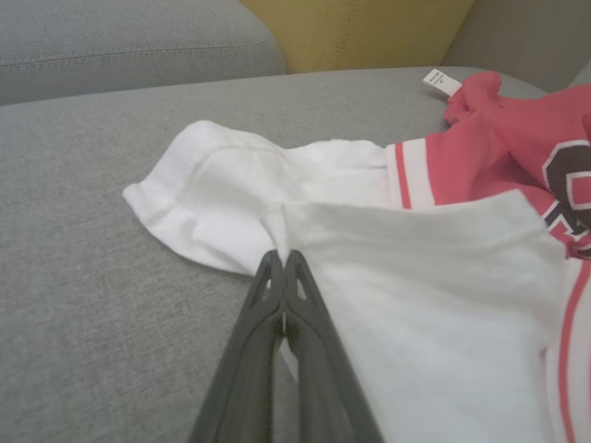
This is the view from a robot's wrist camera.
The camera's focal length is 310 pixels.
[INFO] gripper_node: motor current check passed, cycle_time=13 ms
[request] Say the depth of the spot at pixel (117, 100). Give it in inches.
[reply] 8.2 inches
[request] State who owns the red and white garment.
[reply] Can't tell from the photo.
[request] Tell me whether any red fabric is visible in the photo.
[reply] Yes, there is red fabric on the right side.
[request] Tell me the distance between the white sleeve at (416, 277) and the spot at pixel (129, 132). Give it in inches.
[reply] 6.8 inches
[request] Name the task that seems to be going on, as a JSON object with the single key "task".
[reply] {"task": "handling a garment on a sofa, possibly to fold it"}
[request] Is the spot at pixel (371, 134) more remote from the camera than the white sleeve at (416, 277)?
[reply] yep
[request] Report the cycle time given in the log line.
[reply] The cycle time in the log line is 13 ms.
